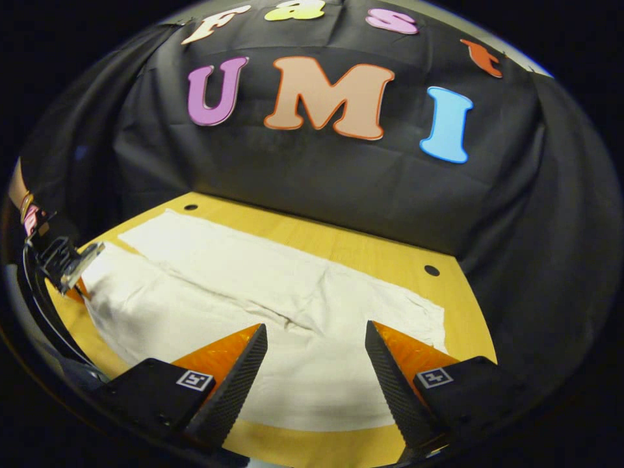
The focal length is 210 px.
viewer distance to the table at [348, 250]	579 mm
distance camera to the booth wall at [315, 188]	613 mm
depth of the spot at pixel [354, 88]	408 mm
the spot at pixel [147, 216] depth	539 mm
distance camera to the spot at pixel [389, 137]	468 mm
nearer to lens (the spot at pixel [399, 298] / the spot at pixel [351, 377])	The spot at pixel [351, 377]
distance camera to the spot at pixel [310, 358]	251 mm
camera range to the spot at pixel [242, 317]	306 mm
